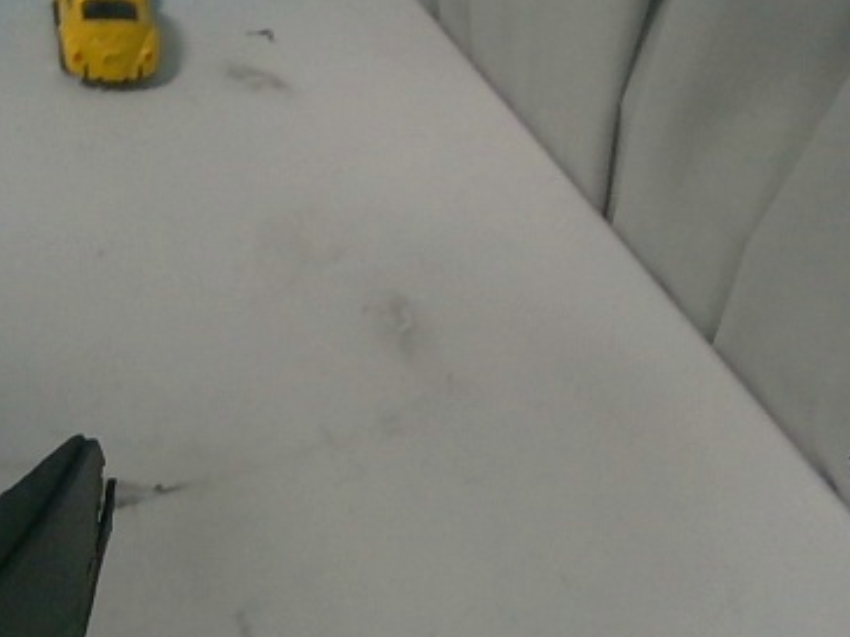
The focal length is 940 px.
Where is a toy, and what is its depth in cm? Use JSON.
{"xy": [99, 1], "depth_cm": 45.6}
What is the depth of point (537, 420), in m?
0.353
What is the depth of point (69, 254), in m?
0.374
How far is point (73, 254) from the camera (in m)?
0.374
